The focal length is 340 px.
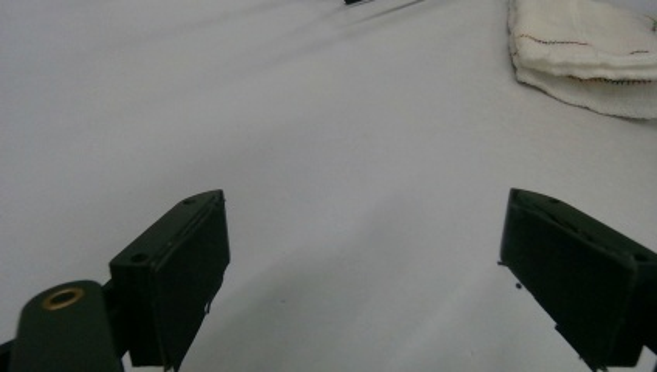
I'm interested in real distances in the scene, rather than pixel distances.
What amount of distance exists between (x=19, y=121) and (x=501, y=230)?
0.239 m

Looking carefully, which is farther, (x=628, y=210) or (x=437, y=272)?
(x=628, y=210)

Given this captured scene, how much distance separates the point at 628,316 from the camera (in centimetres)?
6.2

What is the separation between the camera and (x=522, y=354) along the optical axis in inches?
4.91

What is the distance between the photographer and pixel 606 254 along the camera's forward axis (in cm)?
6.4

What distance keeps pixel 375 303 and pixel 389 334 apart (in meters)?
0.012

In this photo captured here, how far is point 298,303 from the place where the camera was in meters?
0.128

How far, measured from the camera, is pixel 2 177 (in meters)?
0.146

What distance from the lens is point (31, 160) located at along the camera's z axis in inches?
6.01

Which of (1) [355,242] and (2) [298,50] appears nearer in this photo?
(1) [355,242]

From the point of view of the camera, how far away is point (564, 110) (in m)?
0.215

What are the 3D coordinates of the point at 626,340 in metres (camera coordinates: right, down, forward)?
(0.057, 0.029, 0.064)

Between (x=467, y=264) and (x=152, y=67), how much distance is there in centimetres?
20.2

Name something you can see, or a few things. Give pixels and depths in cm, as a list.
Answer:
- cloth (581, 53): 22.6 cm

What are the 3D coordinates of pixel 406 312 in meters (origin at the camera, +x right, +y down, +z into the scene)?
(0.030, 0.049, 0.130)

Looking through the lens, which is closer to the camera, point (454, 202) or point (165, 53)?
point (454, 202)

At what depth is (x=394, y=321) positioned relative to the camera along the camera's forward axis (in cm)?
12.7

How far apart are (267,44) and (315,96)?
2.36 inches
